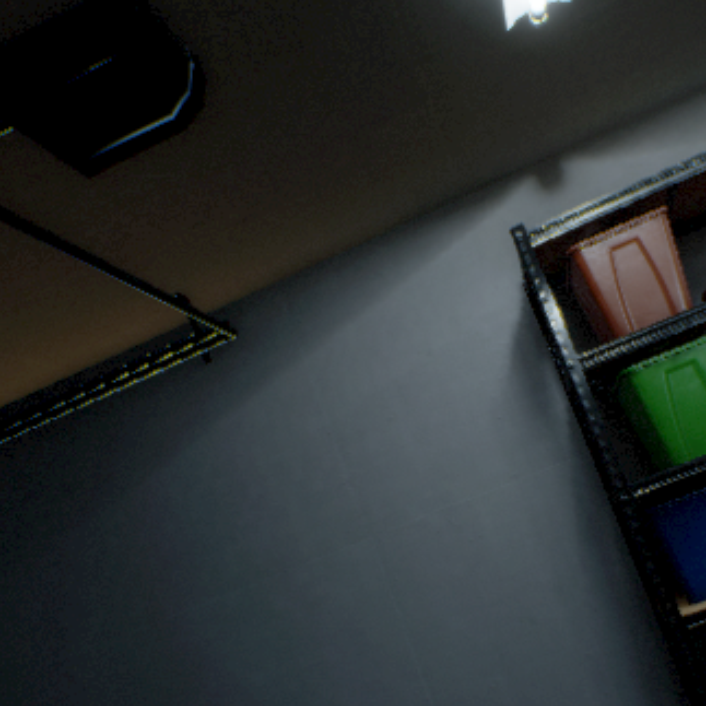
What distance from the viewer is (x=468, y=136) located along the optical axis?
2809 millimetres

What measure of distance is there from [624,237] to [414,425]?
1.19 m

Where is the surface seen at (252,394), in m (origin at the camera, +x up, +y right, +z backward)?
(-0.22, -0.44, -3.35)

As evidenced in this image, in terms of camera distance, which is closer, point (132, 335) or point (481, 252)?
point (481, 252)

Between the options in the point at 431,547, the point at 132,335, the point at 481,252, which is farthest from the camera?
the point at 132,335

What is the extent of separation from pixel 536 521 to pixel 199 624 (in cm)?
162

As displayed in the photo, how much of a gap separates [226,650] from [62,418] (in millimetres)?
1371

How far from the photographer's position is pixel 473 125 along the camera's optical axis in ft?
9.03

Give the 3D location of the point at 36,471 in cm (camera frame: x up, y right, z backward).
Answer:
(-60, -149, -361)

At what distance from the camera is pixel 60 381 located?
3.67 m

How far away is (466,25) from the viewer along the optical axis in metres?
2.27

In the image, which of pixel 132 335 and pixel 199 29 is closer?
pixel 199 29

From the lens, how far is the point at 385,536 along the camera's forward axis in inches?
119

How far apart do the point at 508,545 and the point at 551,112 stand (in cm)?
173

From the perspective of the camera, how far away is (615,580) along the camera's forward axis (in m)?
2.67

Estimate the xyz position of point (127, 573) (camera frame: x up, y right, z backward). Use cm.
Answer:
(-105, -104, -335)

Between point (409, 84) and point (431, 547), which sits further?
point (431, 547)

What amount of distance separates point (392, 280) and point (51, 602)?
2.22m

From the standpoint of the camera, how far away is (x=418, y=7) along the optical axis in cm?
215

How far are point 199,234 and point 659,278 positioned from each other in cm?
168

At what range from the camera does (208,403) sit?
3.40 meters

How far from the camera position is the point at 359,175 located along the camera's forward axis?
283cm

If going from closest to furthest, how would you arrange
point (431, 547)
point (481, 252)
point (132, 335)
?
point (431, 547) → point (481, 252) → point (132, 335)
